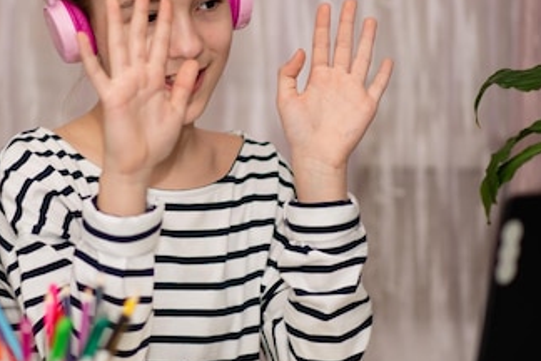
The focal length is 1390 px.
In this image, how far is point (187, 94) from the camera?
130 cm

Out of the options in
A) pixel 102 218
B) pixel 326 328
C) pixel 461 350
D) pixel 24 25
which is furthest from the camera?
pixel 461 350

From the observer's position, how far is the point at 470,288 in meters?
3.00

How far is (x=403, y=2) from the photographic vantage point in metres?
2.90

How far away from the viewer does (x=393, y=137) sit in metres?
2.92

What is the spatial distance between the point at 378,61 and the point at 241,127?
350 millimetres

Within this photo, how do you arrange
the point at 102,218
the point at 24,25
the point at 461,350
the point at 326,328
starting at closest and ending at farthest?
the point at 102,218
the point at 326,328
the point at 24,25
the point at 461,350

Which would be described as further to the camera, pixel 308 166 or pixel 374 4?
pixel 374 4

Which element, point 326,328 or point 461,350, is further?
point 461,350

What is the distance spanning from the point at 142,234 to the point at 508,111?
1.89 meters

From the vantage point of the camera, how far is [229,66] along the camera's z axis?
2722mm

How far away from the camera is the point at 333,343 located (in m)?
1.45

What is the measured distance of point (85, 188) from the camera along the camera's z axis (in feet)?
5.06

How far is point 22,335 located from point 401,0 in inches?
79.2

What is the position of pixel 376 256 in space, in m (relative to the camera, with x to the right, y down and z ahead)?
(0.22, 0.16, 2.91)

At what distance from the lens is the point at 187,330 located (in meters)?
1.59

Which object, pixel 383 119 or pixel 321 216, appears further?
pixel 383 119

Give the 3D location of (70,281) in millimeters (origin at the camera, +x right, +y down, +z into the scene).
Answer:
(-193, 98, 1339)

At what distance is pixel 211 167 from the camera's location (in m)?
1.67

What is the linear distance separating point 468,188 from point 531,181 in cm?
13

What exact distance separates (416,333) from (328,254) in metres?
1.59

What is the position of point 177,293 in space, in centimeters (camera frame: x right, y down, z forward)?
(-11, 13, 160)

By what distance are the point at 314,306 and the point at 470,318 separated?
5.28 ft
